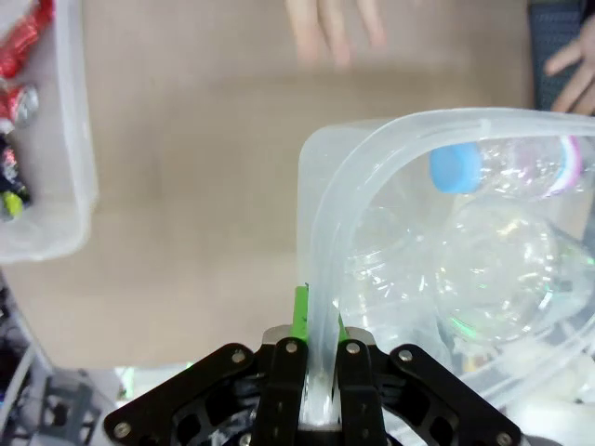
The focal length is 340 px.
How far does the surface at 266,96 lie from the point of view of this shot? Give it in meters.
0.377 meters.

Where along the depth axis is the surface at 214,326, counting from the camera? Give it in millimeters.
501 millimeters.

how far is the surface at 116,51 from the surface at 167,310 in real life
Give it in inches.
14.4 inches.

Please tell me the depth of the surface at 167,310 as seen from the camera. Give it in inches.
18.6 inches.

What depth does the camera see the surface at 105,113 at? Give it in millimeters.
344 millimeters.

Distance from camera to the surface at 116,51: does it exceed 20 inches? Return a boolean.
False

